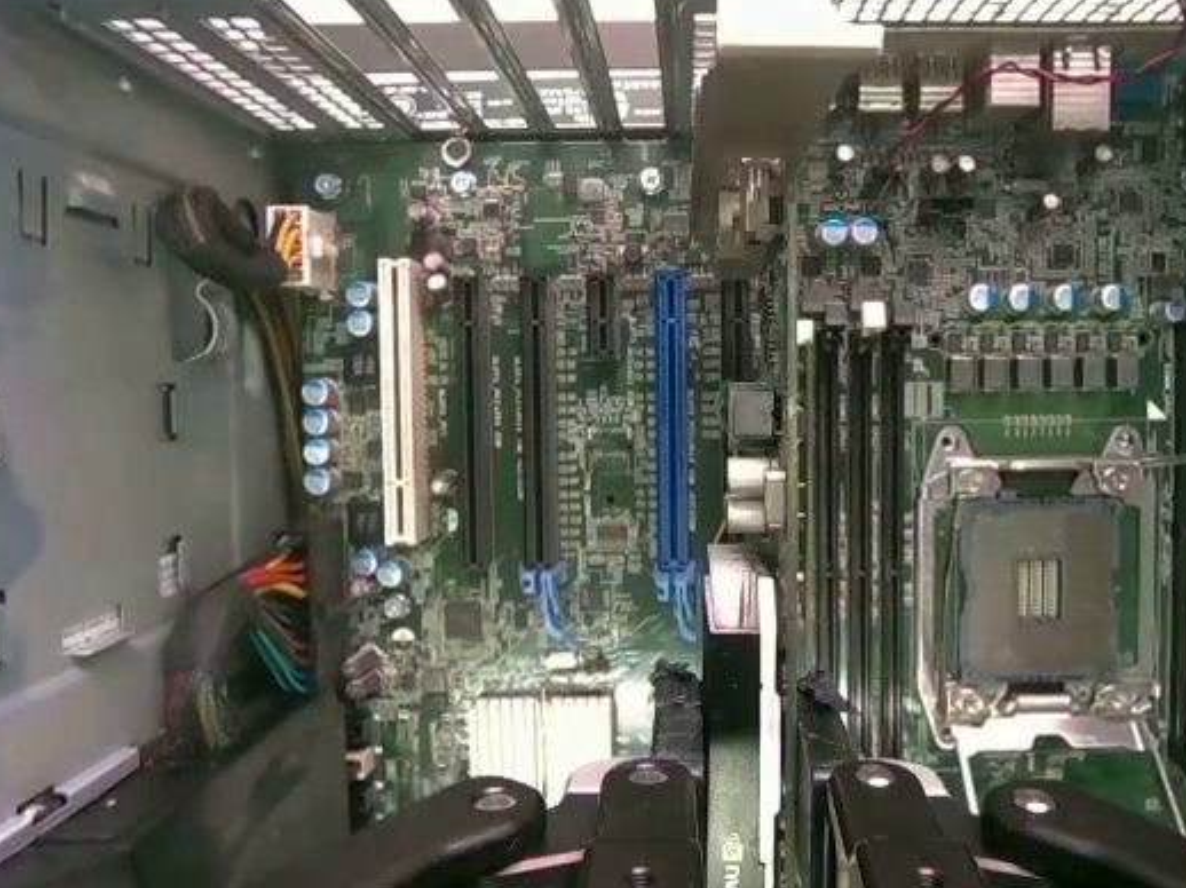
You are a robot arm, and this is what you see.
3 cm of clearance, enough for the square processor socket at <1038, 557>? (Y/N) Answer: N
camera to the square processor socket at <1038, 557> distance pls Answer: 28.5 cm
